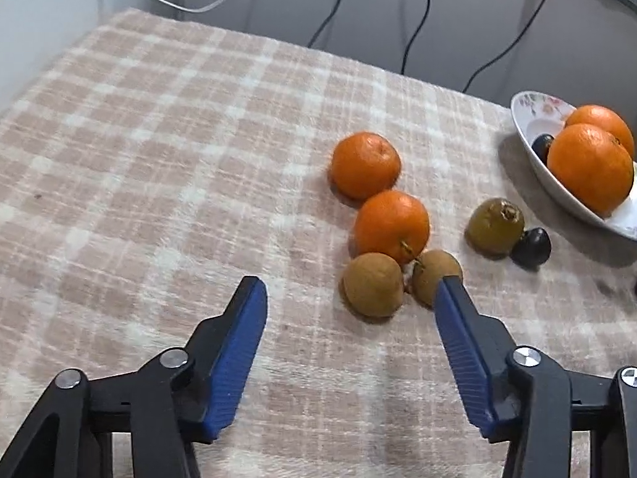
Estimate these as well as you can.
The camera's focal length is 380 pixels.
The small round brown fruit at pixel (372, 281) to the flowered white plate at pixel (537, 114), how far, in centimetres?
Between the small round brown fruit at pixel (372, 281) and the flowered white plate at pixel (537, 114), the distance is 26.3 cm.

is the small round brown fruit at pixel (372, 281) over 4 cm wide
no

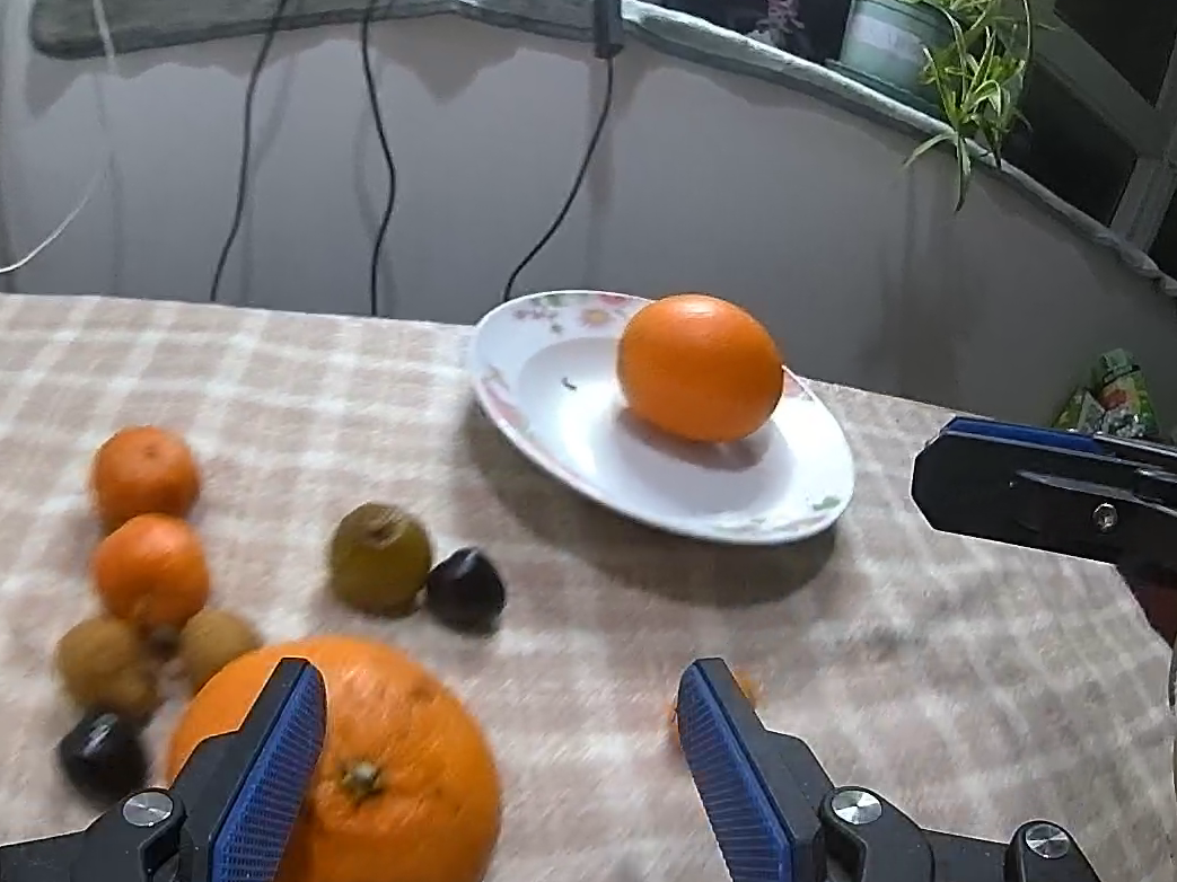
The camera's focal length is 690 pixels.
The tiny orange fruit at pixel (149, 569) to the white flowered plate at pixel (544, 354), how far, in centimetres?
Between the tiny orange fruit at pixel (149, 569) and the white flowered plate at pixel (544, 354), the distance is 20.9 cm.

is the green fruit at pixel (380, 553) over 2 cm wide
yes

